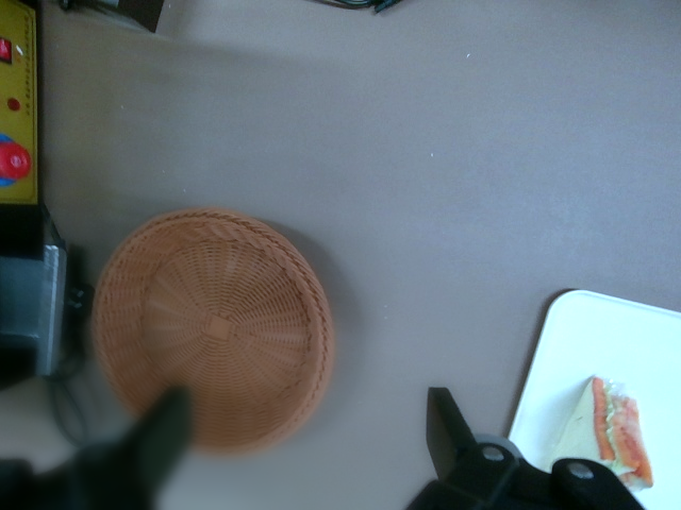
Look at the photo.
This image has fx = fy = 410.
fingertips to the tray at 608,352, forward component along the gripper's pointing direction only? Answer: 11.2 inches
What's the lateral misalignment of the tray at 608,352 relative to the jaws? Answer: right 12.3 inches
